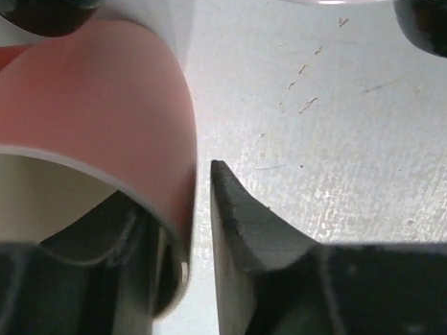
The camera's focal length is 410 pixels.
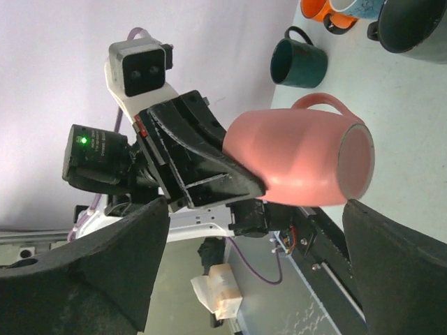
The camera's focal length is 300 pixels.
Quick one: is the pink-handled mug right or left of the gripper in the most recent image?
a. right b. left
a
